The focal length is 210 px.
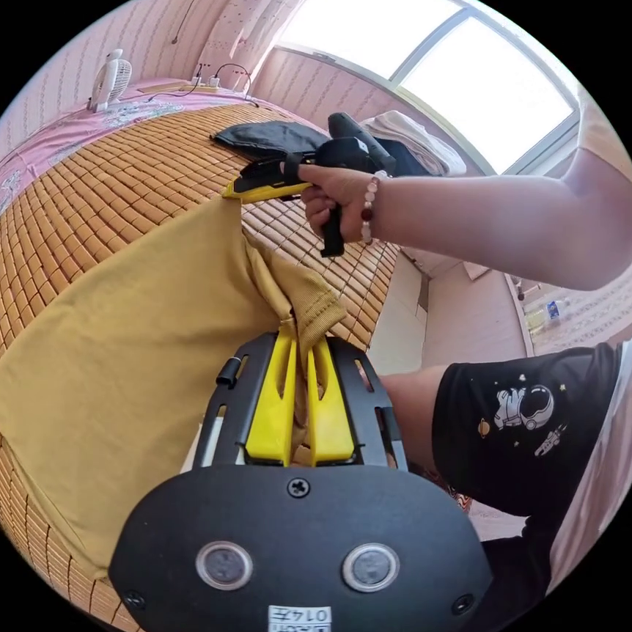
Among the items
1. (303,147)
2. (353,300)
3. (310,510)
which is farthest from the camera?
(303,147)

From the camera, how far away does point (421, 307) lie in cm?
145.3

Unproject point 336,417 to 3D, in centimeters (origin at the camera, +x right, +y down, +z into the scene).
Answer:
(0.8, 3.7, 7.0)

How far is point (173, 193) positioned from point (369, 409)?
0.40 meters

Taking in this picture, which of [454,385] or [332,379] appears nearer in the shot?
[332,379]

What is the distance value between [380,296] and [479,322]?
1019 millimetres

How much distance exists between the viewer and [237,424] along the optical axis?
0.06 meters

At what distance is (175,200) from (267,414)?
35.4 cm

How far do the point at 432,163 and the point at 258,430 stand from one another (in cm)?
55.8

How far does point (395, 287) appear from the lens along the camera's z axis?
1.39 meters

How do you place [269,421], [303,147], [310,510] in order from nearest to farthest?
[310,510], [269,421], [303,147]

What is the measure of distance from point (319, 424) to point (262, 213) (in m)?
0.34

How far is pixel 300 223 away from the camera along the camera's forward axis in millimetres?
355

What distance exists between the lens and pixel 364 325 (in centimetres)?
32.4

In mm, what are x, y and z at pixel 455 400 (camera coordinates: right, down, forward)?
(183, 107, 220)

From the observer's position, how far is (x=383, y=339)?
3.700 feet

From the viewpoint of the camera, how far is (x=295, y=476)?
0.151 ft

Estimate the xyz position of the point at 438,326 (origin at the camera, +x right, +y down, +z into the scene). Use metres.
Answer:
(0.840, 0.065, 1.283)

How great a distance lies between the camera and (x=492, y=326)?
873 millimetres

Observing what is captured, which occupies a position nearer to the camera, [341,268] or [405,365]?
[341,268]

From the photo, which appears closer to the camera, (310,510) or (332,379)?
(310,510)

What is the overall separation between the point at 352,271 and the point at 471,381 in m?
0.26

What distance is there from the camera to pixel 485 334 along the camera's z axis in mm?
891
